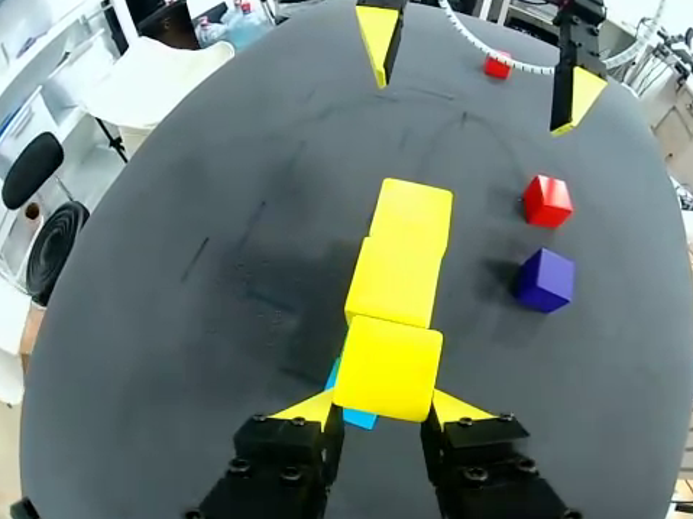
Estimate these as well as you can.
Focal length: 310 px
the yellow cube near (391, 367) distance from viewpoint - 3.6 inches
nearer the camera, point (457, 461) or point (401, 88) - point (457, 461)
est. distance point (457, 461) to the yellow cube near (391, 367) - 1.5 inches
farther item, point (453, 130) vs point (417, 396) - point (453, 130)
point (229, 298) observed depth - 8.1 inches
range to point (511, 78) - 12.7 inches
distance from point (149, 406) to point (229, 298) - 4.3 inches
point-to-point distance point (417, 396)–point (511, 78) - 16.9 inches
